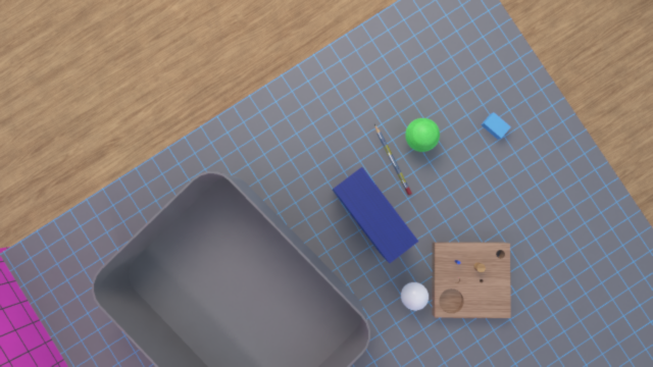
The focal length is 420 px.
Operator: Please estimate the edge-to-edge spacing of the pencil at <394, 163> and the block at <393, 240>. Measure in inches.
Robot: 1.8
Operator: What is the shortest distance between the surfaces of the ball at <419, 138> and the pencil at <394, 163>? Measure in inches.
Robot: 1.3
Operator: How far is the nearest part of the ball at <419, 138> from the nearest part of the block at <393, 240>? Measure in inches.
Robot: 3.7
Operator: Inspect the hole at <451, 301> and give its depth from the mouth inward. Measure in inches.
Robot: 0.5
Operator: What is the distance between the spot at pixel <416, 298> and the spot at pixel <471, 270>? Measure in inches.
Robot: 4.3
